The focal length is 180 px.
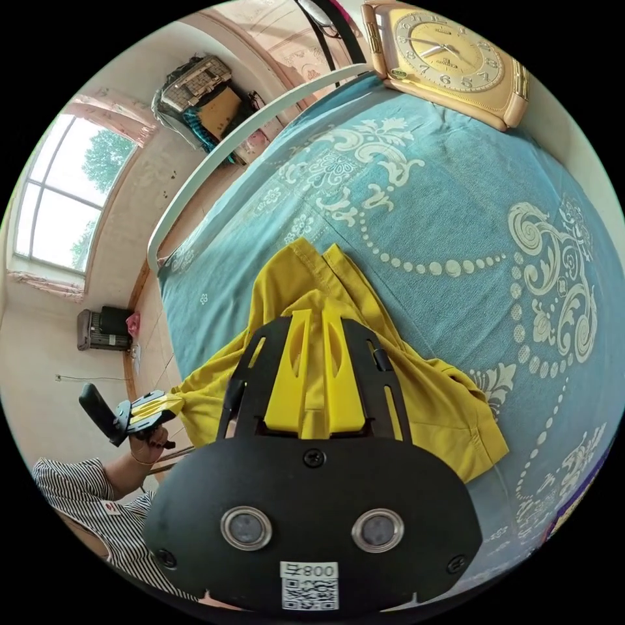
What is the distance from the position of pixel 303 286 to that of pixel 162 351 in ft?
8.60

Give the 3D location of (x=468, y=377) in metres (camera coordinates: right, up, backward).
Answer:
(0.183, -0.072, -0.163)

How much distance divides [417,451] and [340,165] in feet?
1.39

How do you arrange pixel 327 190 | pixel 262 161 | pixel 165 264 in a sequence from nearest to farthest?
pixel 327 190, pixel 262 161, pixel 165 264

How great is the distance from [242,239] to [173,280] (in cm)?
31.7

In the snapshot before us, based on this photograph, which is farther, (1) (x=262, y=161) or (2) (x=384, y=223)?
(1) (x=262, y=161)

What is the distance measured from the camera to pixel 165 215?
0.36 metres

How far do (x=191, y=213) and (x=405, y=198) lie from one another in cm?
291.8

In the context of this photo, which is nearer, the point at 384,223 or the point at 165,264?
the point at 384,223

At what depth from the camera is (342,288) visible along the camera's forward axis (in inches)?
9.41

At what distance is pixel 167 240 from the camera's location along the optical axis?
2242 mm

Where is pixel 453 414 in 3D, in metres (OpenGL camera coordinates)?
(0.163, -0.115, -0.159)

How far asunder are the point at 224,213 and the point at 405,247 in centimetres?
44.7

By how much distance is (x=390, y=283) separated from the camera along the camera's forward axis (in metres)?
0.23

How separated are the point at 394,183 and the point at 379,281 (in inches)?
7.16

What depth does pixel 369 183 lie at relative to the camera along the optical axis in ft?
0.85

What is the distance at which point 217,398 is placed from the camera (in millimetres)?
287

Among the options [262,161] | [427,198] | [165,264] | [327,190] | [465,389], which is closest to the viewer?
[465,389]

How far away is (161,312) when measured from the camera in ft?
6.60

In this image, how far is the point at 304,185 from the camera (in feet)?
1.03

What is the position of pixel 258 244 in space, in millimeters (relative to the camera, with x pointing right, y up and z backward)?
(-114, 145, -336)

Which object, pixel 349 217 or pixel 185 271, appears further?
pixel 185 271

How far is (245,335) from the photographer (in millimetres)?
294
